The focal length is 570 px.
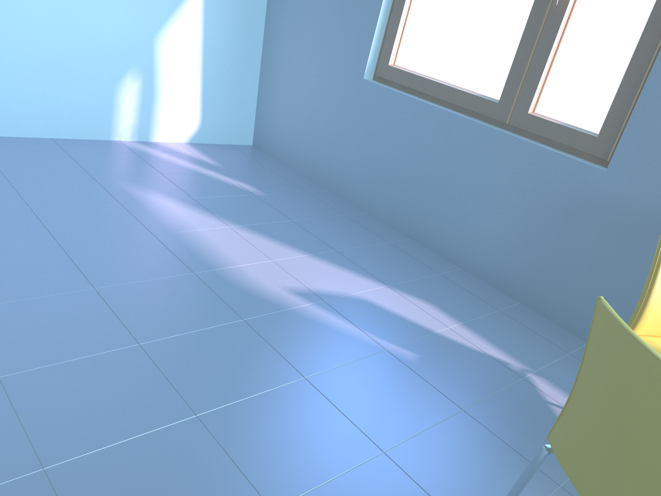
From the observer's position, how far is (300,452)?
152 centimetres

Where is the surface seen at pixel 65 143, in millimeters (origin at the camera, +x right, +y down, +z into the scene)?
(-1501, -590, 3242)

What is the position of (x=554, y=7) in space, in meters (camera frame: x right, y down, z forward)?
(0.98, -1.05, 2.51)

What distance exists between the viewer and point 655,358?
0.93 m

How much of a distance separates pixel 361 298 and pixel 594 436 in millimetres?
1347

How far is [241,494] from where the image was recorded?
135 cm

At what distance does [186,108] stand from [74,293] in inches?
80.9

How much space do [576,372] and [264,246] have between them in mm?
1415

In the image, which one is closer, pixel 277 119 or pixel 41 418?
pixel 41 418

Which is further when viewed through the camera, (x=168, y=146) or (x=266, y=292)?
(x=168, y=146)

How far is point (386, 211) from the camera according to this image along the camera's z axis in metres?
3.27

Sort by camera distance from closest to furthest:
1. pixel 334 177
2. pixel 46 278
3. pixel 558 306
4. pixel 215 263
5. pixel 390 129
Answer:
pixel 46 278, pixel 215 263, pixel 558 306, pixel 390 129, pixel 334 177

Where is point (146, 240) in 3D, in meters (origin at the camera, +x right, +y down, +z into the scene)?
(-0.77, -0.03, 2.41)

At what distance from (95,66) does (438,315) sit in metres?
2.36

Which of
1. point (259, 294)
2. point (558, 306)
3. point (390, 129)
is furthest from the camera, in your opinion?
point (390, 129)

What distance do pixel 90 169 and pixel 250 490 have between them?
2.16 meters

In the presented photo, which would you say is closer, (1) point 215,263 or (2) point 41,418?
(2) point 41,418

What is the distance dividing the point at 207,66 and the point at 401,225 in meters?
1.66

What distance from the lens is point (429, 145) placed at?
3.01m

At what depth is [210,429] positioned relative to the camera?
59.7 inches

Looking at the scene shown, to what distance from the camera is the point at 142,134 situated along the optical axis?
3.59m

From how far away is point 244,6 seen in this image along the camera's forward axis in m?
3.75

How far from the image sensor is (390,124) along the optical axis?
3.19m
